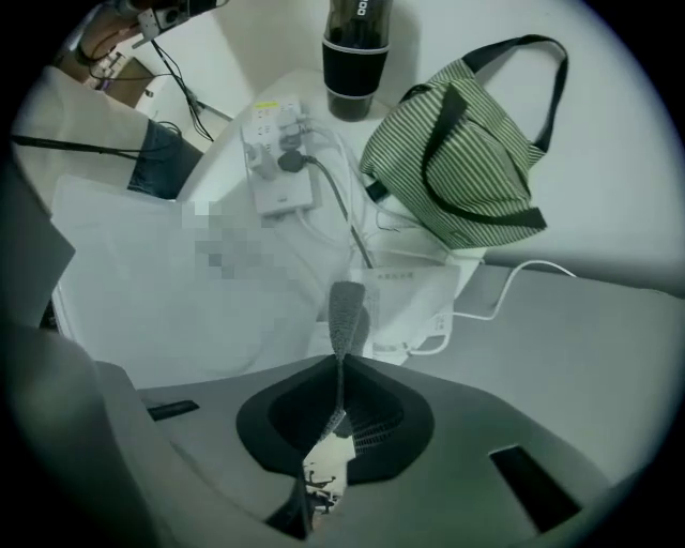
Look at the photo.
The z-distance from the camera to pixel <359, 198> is 27 cm.
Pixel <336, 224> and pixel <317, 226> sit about 3 cm from each other.
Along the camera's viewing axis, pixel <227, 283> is 26 cm out.
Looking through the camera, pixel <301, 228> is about 27 cm away.
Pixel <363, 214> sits 27 cm from the camera.
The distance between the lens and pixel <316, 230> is 27 cm.
